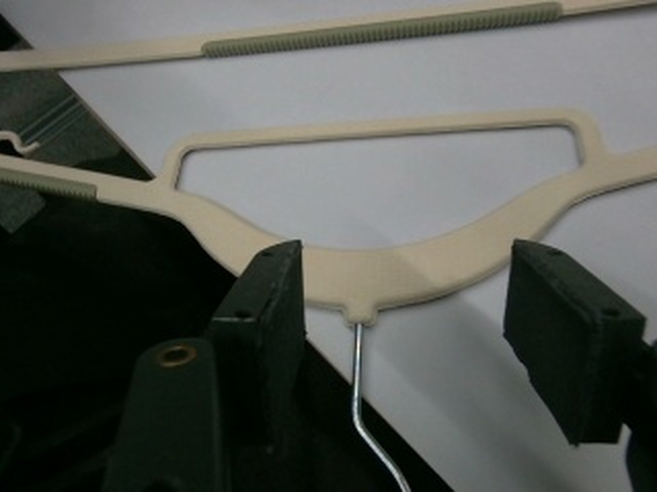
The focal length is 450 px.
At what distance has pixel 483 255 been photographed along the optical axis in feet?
0.427

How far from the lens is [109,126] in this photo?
197 mm

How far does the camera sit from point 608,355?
0.064 meters

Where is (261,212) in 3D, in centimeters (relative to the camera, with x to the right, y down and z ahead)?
(-2.3, -1.2, 15.8)

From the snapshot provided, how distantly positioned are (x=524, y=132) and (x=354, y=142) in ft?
0.197

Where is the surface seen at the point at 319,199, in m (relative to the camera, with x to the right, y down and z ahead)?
(-0.003, -0.016, 0.155)

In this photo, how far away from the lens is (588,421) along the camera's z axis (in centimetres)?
6.8

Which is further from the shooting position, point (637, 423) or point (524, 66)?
point (524, 66)

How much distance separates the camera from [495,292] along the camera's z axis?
12.6 cm

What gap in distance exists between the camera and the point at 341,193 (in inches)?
6.07

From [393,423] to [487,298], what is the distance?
4.4 centimetres

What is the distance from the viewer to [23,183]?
18.5 centimetres

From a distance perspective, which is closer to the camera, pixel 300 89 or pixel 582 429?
pixel 582 429

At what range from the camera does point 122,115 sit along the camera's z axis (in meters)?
0.198

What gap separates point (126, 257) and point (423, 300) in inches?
8.36

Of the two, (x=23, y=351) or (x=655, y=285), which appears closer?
(x=655, y=285)

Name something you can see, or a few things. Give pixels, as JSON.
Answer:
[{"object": "metal hook wire", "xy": [358, 378]}]

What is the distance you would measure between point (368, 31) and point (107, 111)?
0.384ft
